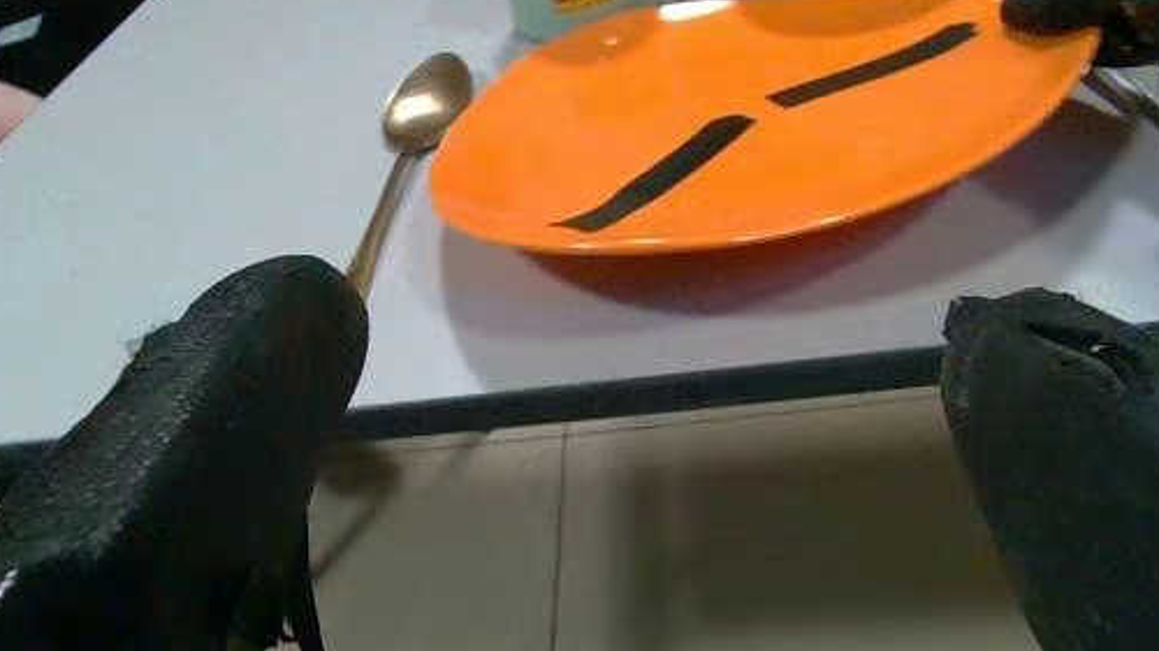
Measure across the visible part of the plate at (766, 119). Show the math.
Physical size ≈ 21.5 cm
Endpoints: (439, 149), (1067, 92)
Apparent size = sqrt((1067 - 439)^2 + (149 - 92)^2) = 631 px
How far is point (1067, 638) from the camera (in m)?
0.076
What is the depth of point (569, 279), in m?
0.322
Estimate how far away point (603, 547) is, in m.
1.006
